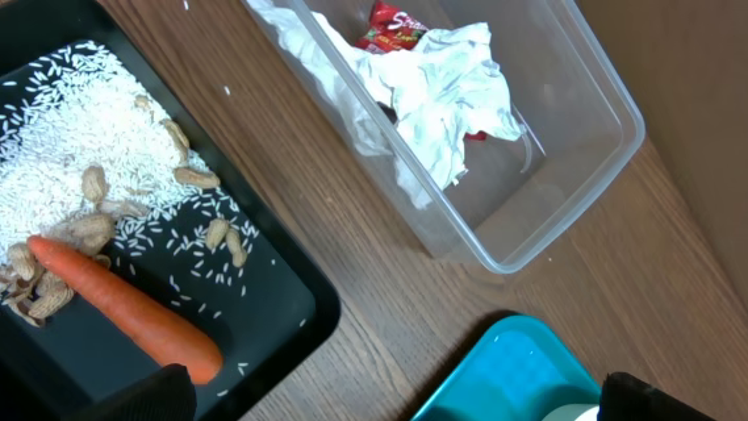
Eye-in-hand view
range to the black tray seen at (50, 369): 0.263 m
estimated width of the carrot seen at (167, 337): 0.023 m
the carrot seen at (167, 337) depth: 0.264 m
